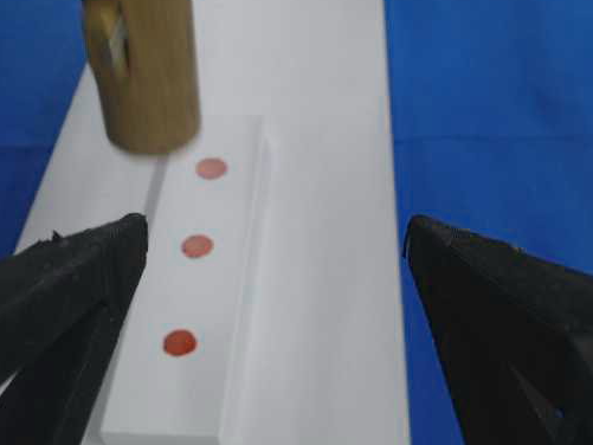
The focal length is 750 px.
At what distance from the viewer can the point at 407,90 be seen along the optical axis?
1.785 ft

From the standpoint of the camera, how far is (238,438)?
36.7cm

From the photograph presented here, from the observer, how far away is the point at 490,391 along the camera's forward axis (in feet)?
0.43

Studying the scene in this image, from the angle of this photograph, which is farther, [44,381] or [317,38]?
[317,38]

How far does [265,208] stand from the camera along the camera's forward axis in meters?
0.47

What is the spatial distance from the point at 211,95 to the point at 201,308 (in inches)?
8.14

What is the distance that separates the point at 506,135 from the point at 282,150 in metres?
0.15

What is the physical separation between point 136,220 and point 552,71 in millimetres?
466

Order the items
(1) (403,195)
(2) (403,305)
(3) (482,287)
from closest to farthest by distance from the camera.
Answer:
1. (3) (482,287)
2. (2) (403,305)
3. (1) (403,195)

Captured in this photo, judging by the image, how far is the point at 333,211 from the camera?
1.526ft

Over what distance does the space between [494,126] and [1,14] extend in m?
0.42

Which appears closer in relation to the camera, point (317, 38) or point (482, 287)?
point (482, 287)

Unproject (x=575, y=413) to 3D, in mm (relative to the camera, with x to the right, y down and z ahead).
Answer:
(33, 23, 91)

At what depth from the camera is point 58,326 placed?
0.12 m

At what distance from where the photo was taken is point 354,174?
0.49 metres

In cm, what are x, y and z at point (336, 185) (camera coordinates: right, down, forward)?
(2.6, -2.4, 48.1)

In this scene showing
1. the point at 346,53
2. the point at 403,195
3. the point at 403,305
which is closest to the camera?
the point at 403,305

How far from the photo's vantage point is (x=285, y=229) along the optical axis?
0.46 meters

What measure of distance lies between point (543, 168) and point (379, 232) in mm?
120

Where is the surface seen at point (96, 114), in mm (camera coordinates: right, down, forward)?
(-145, -78, 538)

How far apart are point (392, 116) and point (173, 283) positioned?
0.682 ft

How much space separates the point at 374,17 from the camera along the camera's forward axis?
605 millimetres

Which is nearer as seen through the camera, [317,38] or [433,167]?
[433,167]
